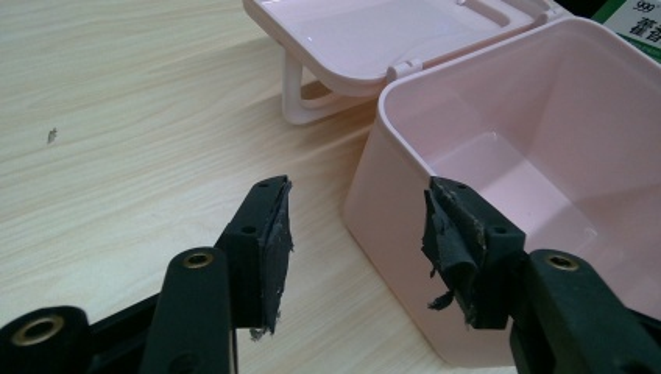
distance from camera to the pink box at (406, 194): 18 cm
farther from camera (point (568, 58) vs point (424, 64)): point (568, 58)
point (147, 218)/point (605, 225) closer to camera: point (147, 218)
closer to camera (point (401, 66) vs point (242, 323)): point (242, 323)
